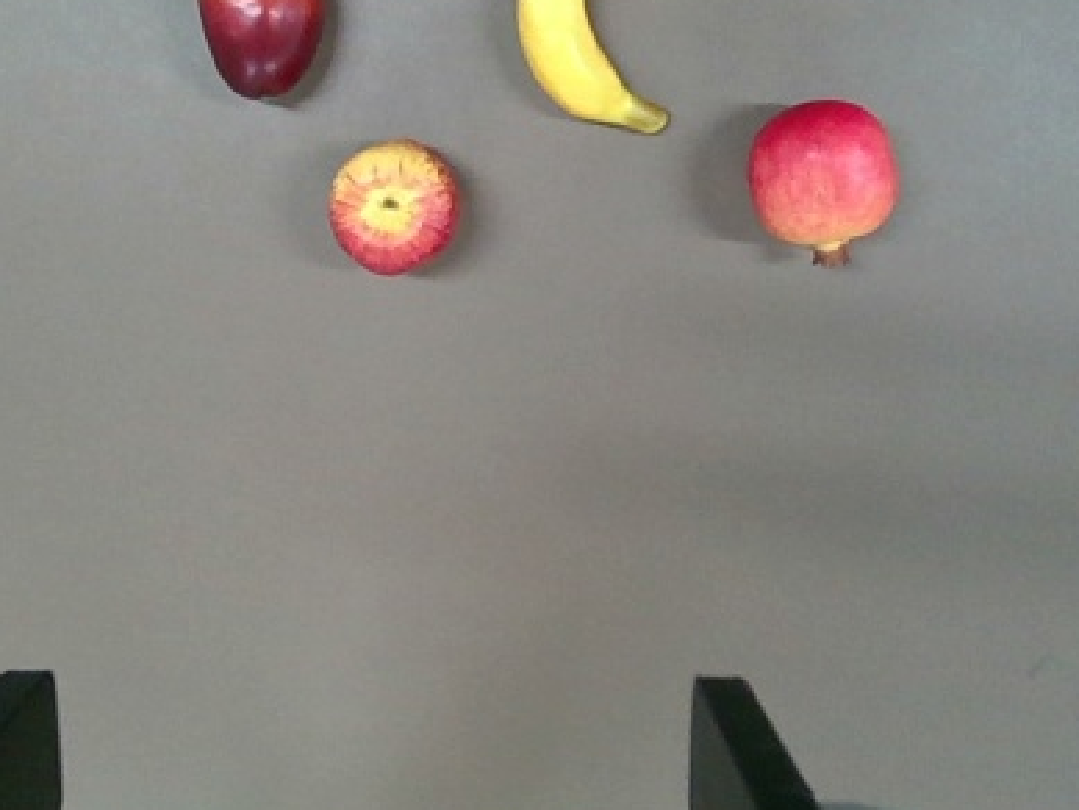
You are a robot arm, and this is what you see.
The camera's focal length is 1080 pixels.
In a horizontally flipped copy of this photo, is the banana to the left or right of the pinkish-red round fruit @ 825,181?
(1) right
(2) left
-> 1
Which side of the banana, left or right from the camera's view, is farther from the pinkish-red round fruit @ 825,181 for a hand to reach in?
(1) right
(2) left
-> 2
